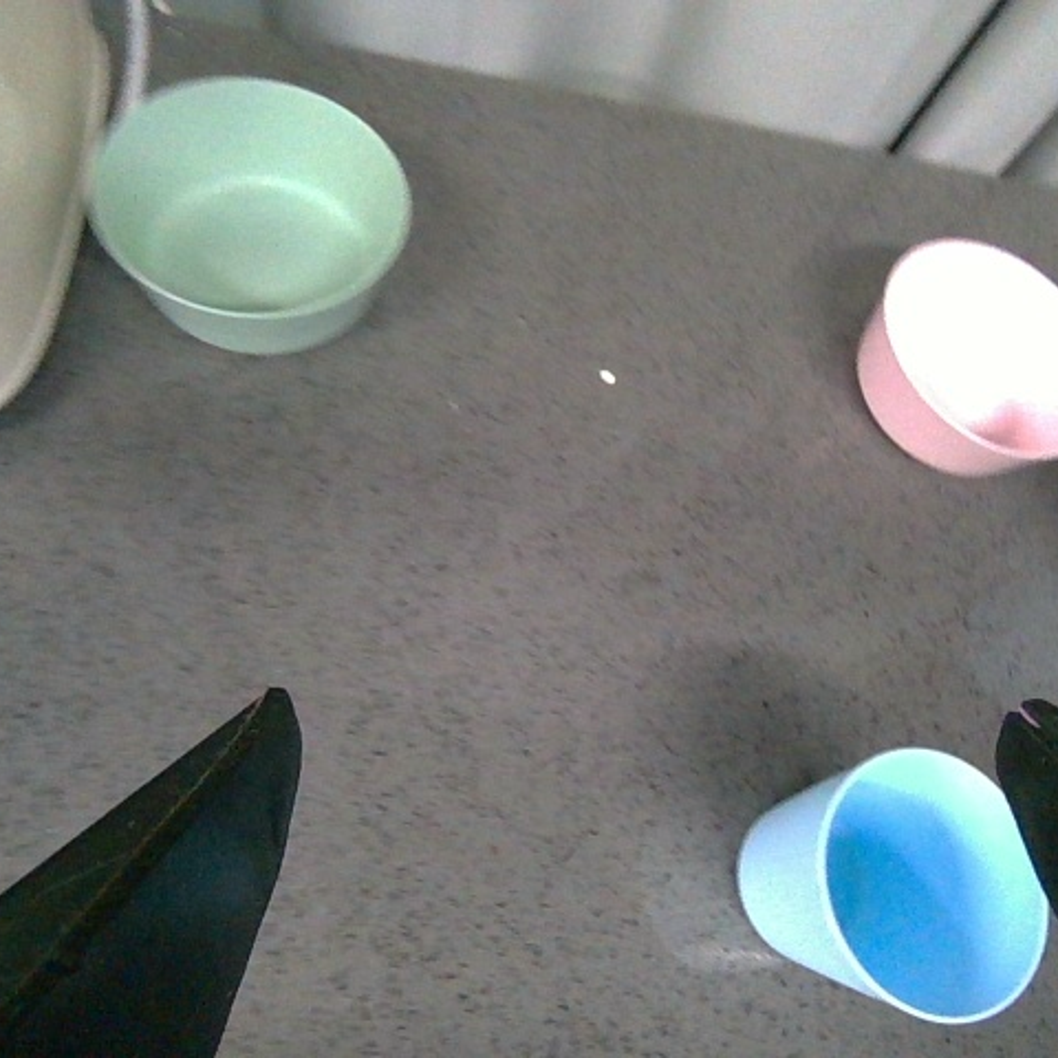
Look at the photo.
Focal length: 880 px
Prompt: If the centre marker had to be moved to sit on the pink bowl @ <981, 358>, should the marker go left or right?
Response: right

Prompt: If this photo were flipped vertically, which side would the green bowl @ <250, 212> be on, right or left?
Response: left

